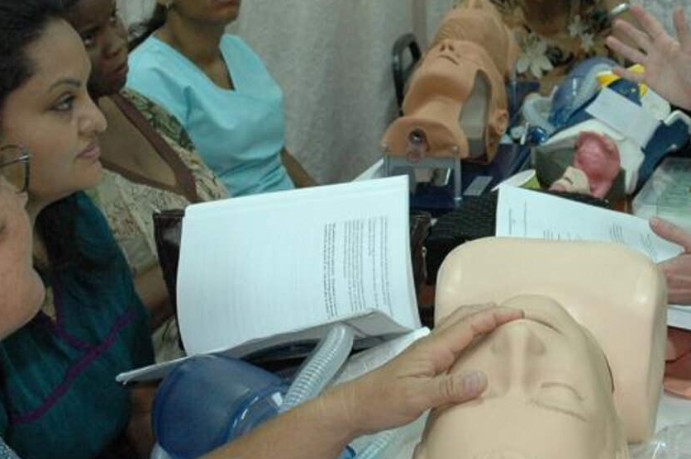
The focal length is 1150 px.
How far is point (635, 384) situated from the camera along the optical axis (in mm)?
1370

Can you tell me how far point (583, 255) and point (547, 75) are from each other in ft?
7.18

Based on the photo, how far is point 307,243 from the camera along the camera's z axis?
5.51 feet

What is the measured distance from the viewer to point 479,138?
2.71 m

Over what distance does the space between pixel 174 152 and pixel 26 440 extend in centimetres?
100

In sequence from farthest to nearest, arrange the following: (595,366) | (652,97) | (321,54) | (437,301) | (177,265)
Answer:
1. (321,54)
2. (652,97)
3. (177,265)
4. (437,301)
5. (595,366)

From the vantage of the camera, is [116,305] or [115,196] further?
[115,196]

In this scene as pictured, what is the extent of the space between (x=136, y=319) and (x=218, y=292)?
0.17 metres

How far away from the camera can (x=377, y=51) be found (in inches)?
166

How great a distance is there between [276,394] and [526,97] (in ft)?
6.53

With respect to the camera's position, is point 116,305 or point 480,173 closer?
point 116,305

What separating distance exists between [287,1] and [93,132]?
2603 mm

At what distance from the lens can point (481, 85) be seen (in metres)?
2.75

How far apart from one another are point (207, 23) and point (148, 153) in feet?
2.26

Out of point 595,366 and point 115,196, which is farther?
point 115,196

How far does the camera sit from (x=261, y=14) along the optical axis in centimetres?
421

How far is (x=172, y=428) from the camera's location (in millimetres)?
1480

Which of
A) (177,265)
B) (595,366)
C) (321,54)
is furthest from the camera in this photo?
(321,54)

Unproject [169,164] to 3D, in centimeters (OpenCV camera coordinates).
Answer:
(-36, -14, 240)

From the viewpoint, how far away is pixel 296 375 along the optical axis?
151cm

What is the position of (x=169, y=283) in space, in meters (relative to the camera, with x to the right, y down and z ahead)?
(-0.27, 0.08, 1.83)

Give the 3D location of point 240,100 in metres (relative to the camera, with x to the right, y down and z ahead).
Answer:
(-0.27, -0.33, 2.95)

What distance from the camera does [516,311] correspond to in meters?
1.24
